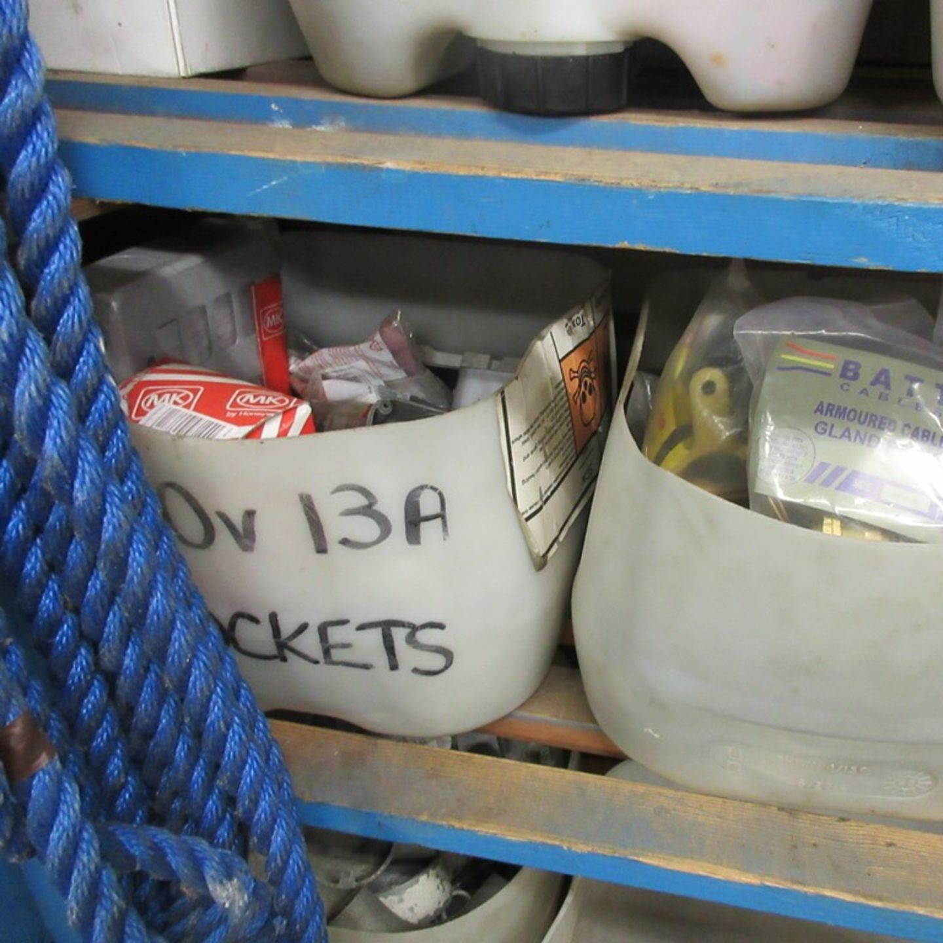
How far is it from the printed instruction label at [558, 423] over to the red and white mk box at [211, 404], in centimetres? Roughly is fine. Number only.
17

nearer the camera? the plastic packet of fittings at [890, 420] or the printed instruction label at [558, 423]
plastic packet of fittings

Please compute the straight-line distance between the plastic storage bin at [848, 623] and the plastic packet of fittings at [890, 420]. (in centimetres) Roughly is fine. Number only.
9

